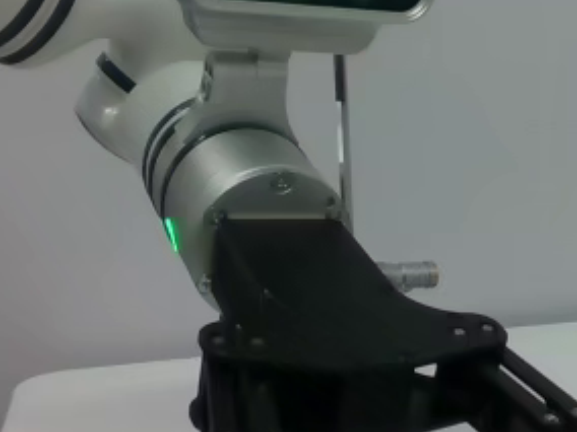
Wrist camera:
**In terms of depth, which comes first from the camera: the point at (232, 341) or the point at (468, 207)?**
The point at (232, 341)

**Which has more distance from the camera: the point at (427, 414) or the point at (462, 171)?**
The point at (462, 171)

**Give me the depth of the point at (370, 232).**
Approximately 84.8 centimeters

**Distance between the point at (427, 414) and the point at (232, 341) please**
Approximately 6.7 centimeters

**From where this photo was taken, how far away is the point at (569, 319)?**
Approximately 87.4 centimeters

**Find the depth of the point at (513, 82).**
Approximately 83.1 centimeters

